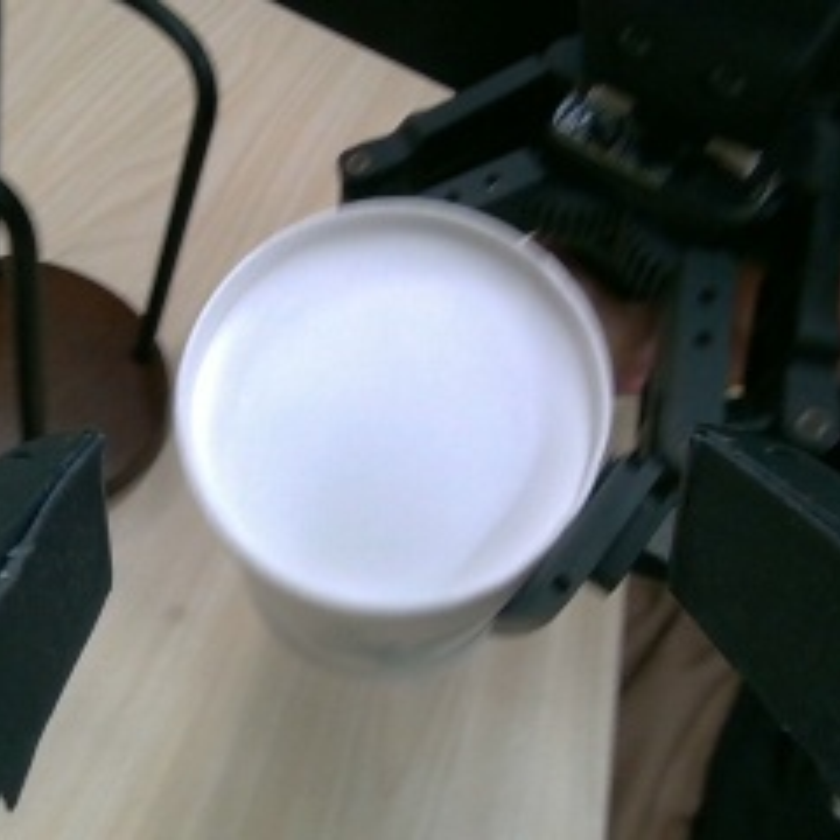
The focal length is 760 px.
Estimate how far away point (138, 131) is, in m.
0.36
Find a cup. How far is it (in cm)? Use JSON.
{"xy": [393, 393], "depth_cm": 9.5}
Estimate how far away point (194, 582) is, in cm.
24.0
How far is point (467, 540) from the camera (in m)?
0.09
